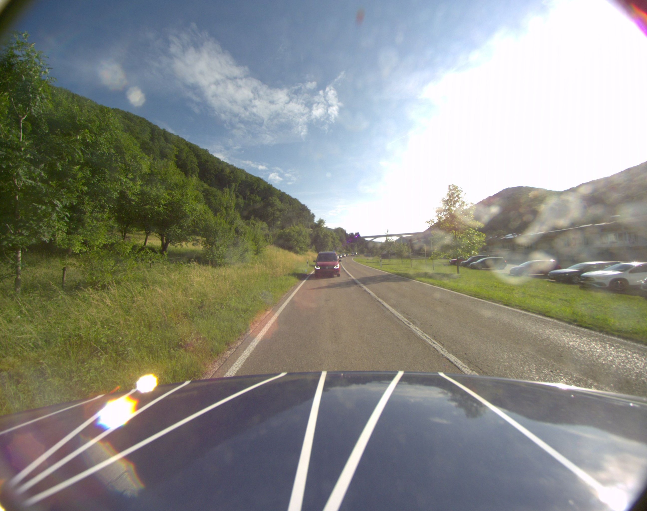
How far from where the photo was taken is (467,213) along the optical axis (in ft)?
61.1

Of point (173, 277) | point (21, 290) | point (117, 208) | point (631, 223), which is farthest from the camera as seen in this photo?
point (631, 223)

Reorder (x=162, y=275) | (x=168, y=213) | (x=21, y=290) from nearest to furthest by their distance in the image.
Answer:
1. (x=21, y=290)
2. (x=162, y=275)
3. (x=168, y=213)

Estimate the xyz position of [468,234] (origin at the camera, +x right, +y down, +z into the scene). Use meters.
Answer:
(11.95, -1.93, 18.88)

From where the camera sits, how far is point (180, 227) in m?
14.4

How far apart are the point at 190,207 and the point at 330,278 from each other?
970 centimetres

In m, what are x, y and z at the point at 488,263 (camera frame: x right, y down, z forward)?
(22.27, 0.69, 30.99)

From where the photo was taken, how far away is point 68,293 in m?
6.36

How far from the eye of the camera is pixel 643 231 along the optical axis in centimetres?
3019

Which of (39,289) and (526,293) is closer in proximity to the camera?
(39,289)

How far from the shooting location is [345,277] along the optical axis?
1612 cm

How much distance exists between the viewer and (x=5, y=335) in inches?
162

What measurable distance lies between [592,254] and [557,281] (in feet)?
76.2

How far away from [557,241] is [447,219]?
3344 centimetres

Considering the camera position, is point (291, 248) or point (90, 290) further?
point (291, 248)

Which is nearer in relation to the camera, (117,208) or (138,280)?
(138,280)

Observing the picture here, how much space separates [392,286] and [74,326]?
10299 mm

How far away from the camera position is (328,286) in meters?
11.8

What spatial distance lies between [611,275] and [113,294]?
80.2 ft

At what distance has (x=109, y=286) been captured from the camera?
21.4ft

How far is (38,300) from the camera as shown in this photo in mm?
5635

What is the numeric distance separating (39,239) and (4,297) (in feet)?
4.99

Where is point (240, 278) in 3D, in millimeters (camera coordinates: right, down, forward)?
(-4062, 1001, 10912)
